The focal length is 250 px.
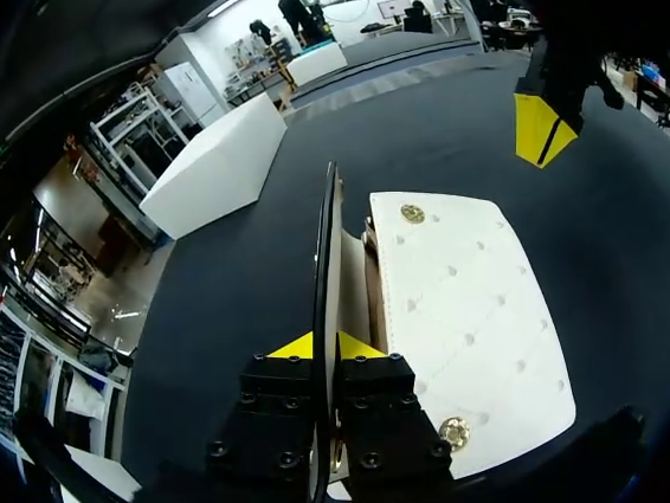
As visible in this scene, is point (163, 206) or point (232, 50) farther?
point (232, 50)

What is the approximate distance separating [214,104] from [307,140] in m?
4.766

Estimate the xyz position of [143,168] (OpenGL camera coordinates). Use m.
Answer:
(-2.329, 1.002, -2.281)

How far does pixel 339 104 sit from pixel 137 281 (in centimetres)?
328.1

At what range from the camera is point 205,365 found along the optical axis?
28.4 cm

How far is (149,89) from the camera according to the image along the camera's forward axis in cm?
275.4

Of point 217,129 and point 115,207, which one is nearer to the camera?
point 217,129

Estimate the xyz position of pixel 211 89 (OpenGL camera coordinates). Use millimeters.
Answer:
(-2479, 3276, -3833)

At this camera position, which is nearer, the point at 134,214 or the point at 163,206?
the point at 163,206

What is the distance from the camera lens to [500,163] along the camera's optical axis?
10.98 inches

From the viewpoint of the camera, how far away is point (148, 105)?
8.581 ft

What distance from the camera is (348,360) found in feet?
0.289

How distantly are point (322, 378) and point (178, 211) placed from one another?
57.0cm

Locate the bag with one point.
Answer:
(469,307)

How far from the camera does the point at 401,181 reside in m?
0.340

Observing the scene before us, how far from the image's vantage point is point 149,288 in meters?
2.243

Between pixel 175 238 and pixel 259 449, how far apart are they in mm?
664

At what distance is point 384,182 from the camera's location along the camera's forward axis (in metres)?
0.355
